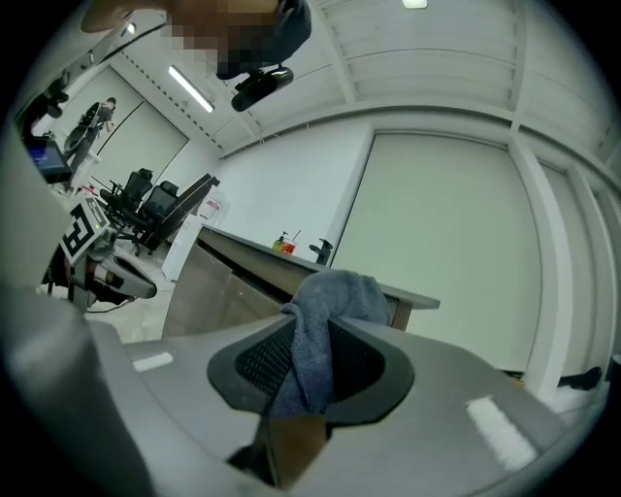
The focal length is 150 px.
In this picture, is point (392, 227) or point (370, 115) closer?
point (392, 227)

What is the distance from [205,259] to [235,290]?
24.2 cm

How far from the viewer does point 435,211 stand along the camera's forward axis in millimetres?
787

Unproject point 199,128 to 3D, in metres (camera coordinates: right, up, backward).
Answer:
(-2.777, 2.812, -2.366)

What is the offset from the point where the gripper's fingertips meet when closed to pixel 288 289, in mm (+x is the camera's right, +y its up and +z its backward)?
(-41, -28, -149)

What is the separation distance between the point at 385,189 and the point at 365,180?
0.209 m

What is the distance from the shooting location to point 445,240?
0.698m

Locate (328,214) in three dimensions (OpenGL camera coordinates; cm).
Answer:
(9.4, 21.6, -98.4)

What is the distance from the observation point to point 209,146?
272.6 centimetres

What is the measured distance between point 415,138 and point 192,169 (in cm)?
426.3

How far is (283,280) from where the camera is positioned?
0.269 meters

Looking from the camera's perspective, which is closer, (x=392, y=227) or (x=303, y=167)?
(x=392, y=227)

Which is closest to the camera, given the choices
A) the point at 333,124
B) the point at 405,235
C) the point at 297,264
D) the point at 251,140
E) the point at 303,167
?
the point at 297,264

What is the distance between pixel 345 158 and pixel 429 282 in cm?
113.5

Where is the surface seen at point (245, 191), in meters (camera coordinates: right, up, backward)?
(-0.859, 0.670, -1.653)

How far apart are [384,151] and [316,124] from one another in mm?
1118

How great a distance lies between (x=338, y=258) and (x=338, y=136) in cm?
132.4

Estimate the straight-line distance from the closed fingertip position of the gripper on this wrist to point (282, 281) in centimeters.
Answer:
17.2

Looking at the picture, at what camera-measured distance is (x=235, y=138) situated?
2.515 metres

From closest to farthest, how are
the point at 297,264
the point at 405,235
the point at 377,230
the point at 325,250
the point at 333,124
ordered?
the point at 297,264 → the point at 325,250 → the point at 405,235 → the point at 377,230 → the point at 333,124

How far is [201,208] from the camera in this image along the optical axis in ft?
4.914

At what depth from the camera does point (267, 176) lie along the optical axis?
61.79 inches

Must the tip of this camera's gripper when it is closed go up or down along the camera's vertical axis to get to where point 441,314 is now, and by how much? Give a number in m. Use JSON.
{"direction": "down", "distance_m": 0.311}

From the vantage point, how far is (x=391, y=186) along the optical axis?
3.280 ft

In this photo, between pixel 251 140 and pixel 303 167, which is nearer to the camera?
pixel 303 167

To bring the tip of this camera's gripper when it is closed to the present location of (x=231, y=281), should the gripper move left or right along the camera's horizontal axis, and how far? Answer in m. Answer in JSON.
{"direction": "left", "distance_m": 0.208}

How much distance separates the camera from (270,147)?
77.15 inches
